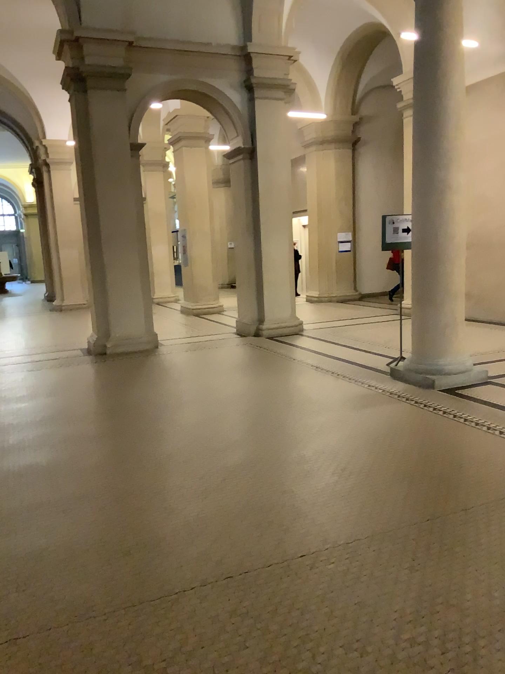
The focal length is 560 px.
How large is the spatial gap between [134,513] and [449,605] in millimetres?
1802

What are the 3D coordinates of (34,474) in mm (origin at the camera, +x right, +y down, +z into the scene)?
(-1535, 1019, 3949)

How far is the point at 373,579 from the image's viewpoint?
100 inches

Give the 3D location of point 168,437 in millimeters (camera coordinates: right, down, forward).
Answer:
(-677, 875, 4555)

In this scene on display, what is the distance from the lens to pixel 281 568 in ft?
8.74

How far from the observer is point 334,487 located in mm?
3520

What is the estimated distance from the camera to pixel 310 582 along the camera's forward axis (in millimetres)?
2551

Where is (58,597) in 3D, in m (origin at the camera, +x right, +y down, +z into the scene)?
(-0.88, 1.21, 2.53)

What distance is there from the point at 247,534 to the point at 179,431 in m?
1.79

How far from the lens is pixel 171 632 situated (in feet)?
7.42

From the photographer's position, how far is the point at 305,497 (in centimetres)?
339

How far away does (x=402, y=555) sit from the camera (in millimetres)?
2721

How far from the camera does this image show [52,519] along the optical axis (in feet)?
10.8

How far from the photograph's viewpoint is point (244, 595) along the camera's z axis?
2477mm

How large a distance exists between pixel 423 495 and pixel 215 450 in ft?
5.18
